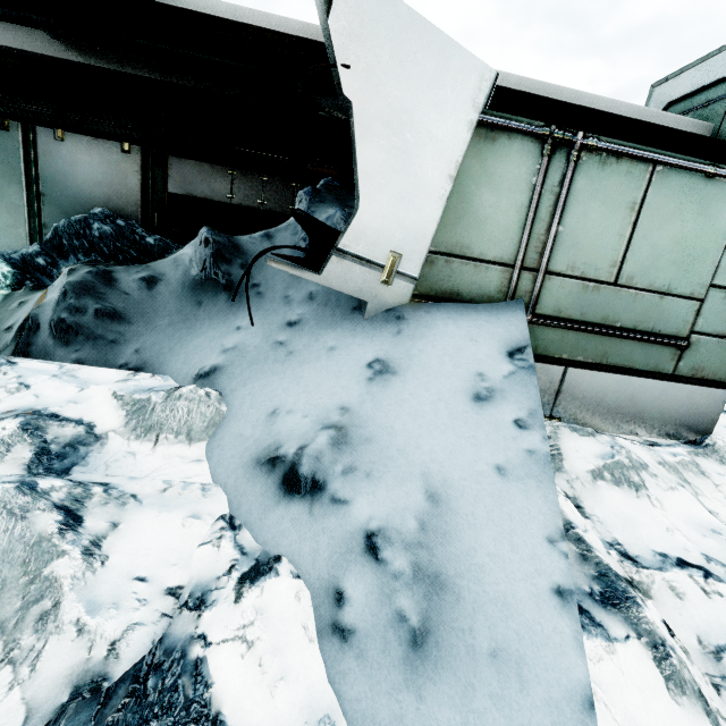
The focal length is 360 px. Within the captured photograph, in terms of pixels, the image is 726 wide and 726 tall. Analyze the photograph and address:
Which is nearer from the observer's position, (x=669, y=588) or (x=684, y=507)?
(x=669, y=588)

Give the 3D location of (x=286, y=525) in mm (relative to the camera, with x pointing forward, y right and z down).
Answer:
(1831, -386, 821)

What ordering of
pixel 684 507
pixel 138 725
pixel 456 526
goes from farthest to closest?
pixel 684 507, pixel 456 526, pixel 138 725

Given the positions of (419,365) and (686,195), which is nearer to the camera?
(419,365)

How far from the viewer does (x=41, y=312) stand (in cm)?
360

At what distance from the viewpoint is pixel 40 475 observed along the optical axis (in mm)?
1763

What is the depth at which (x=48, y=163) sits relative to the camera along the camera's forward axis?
232 inches

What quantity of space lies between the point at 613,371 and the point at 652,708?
2.69 meters

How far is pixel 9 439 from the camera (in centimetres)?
197

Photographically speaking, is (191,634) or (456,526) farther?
(456,526)

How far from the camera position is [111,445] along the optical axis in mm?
2293

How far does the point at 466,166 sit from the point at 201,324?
2.78 m

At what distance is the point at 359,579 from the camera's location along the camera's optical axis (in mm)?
1526

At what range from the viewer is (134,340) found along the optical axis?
11.5ft

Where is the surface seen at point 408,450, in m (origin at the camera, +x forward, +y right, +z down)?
(2.02, 0.26, 0.49)

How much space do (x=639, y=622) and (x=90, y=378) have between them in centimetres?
383

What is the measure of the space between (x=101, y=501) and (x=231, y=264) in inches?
107

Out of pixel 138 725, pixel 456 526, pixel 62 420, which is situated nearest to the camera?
pixel 138 725

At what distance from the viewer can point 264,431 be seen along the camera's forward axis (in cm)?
234

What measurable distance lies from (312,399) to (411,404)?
2.18 feet

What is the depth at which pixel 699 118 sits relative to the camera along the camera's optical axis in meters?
4.36

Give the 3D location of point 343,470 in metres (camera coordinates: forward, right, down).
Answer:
(1.91, -0.10, 0.56)

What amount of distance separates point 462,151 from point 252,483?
2808 millimetres
